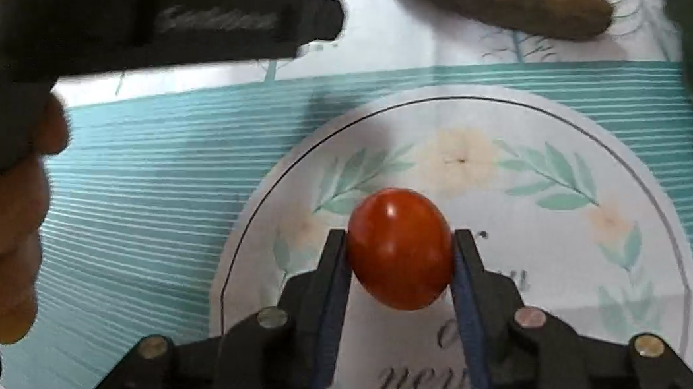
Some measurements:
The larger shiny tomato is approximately 0.030 m in width.
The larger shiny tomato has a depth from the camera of 0.105 m.
